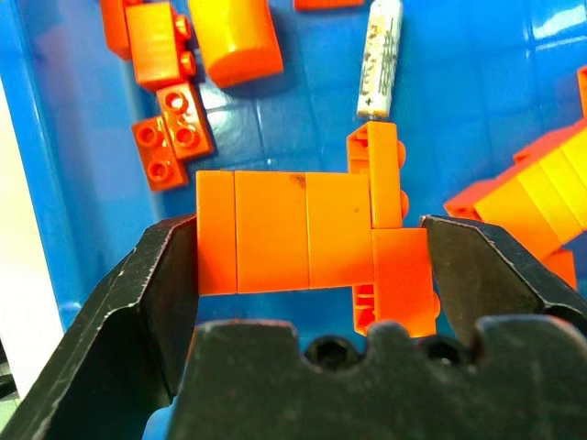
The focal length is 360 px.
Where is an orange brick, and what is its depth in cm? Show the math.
Location: (215, 185)
Edge pixels: (215, 170), (217, 293)
Apparent span = √((217 − 215)² + (293 − 170)²) = 123 px
Real span ≈ 3.1 cm
Distance from the camera = focal length × real span / apparent span = 360 × 3.1 / 123 = 9.1 cm
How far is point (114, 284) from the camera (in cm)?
6.3
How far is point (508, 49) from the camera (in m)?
0.15
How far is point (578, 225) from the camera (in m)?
0.12
